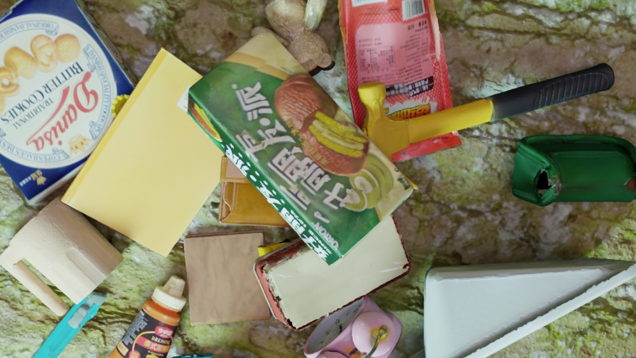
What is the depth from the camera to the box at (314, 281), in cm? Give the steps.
Edge pixels: (266, 301), (401, 237)
Physical size across the view ≈ 17.2 cm
Size in the image = √((401 - 266)² + (301 - 237)²) = 149 px
Focal length ≈ 660 px
Distance from the camera = focal length · physical size / size in the image = 660 · 17.2 / 149 = 76.2 cm
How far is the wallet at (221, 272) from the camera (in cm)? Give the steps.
Edge pixels: (227, 231), (227, 322)
Physical size across the view ≈ 11.4 cm
Size in the image = 322 - 231 = 91 px
Distance from the camera = focal length · physical size / size in the image = 660 · 11.4 / 91 = 82.7 cm
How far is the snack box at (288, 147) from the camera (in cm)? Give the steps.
Edge pixels: (219, 63), (373, 227)
Physical size across the view ≈ 24.2 cm
Size in the image = √((373 - 219)² + (227 - 63)²) = 225 px
Distance from the camera = focal length · physical size / size in the image = 660 · 24.2 / 225 = 71.0 cm
